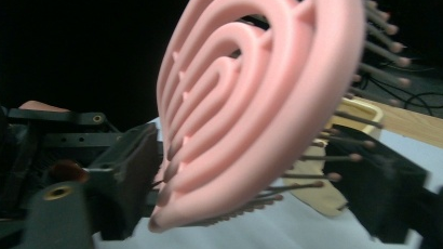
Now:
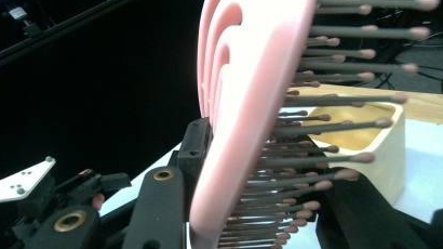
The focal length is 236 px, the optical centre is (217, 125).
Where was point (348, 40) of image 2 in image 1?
hidden
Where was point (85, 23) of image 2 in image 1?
out of view
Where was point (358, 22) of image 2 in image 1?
hidden
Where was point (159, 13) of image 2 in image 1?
out of view
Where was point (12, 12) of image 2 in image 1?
out of view
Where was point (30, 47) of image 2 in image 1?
out of view
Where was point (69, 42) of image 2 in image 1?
out of view
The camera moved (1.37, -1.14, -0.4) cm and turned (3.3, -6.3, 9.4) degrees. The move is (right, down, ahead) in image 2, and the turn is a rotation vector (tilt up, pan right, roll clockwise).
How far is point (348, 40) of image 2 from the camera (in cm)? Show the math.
In image 1: hidden, so can't triangulate
Depth ≈ 133.9 cm
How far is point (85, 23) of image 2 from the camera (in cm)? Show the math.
In image 1: out of view, so can't triangulate
Depth ≈ 90.0 cm
